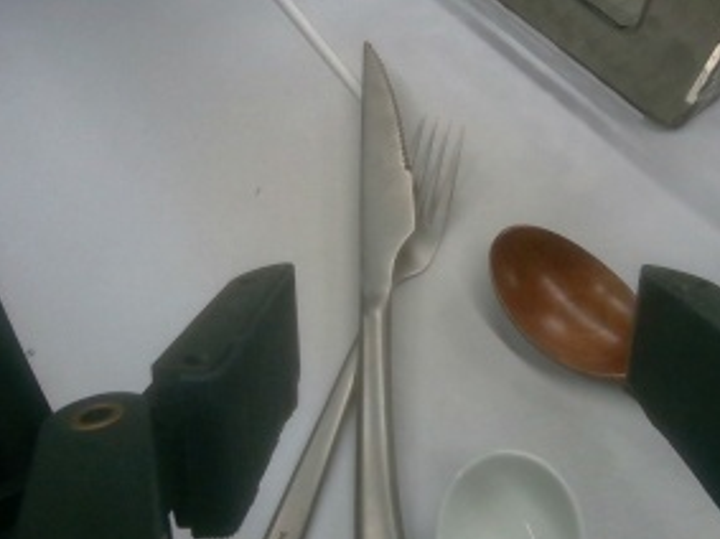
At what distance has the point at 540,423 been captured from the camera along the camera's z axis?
183mm

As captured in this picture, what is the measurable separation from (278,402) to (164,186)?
176mm

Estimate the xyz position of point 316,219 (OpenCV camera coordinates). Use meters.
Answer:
(-0.017, -0.020, 0.227)

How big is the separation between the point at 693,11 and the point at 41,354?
0.266 metres

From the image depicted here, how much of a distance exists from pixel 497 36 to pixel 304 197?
12.8 cm

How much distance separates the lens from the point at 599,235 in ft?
0.697

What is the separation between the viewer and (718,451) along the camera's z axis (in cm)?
7.2

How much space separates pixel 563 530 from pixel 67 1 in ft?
1.096

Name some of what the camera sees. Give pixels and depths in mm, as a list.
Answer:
- brown spoon (563,301): 182 mm
- crossed knife (382,212): 207 mm
- small white spoon bowl (510,517): 159 mm

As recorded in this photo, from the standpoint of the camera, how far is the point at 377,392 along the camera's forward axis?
0.602 ft

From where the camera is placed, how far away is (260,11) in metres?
0.287

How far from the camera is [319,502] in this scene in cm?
17.9

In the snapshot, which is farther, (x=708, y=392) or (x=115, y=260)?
(x=115, y=260)

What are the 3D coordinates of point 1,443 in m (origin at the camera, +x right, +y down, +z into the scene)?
(-0.133, 0.065, 0.221)

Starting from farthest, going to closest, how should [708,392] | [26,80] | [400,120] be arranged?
1. [26,80]
2. [400,120]
3. [708,392]

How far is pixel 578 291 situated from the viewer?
0.182 m

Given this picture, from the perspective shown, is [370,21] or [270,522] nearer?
[270,522]

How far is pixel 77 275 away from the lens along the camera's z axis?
0.225 metres
